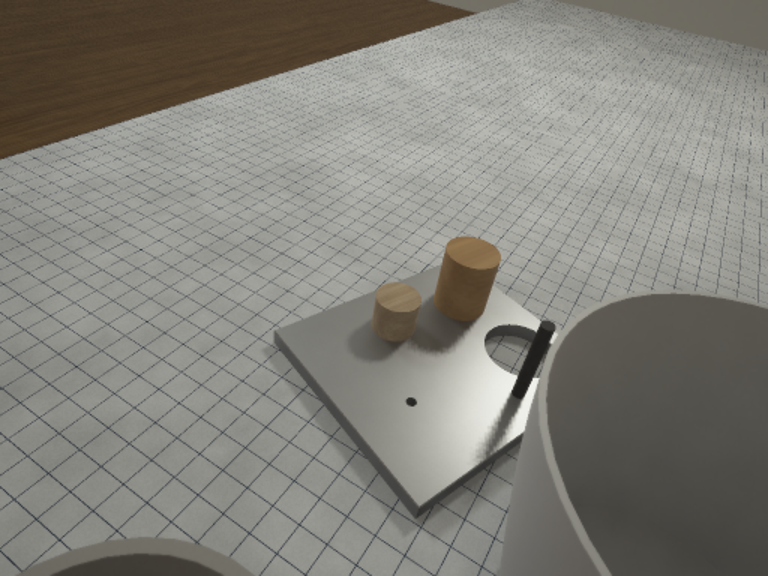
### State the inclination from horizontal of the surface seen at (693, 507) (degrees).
79

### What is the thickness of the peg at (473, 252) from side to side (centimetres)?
3

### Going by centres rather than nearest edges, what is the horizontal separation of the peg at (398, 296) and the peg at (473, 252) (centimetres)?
5

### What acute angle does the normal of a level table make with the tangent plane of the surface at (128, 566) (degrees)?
0

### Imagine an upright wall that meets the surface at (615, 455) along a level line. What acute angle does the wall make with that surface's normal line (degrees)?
79

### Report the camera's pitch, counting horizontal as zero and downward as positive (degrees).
39

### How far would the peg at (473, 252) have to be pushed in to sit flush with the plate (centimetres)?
4

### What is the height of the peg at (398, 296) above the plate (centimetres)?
2

